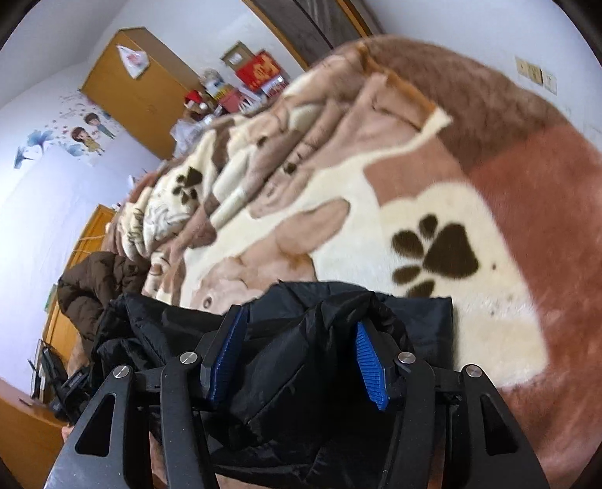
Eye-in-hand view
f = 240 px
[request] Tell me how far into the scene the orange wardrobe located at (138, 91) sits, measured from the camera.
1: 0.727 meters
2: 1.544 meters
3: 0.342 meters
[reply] 2
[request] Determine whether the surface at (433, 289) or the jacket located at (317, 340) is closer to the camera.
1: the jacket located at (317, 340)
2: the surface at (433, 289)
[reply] 1
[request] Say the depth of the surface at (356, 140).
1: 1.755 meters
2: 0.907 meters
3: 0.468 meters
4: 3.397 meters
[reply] 3
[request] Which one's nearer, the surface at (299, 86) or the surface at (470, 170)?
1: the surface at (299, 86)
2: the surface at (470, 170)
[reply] 2
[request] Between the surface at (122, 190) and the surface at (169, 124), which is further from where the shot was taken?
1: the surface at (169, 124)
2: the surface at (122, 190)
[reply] 1
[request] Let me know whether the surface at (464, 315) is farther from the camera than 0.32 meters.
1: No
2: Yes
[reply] 1
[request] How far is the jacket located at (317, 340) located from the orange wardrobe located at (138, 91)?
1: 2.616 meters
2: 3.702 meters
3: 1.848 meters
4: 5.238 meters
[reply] 1
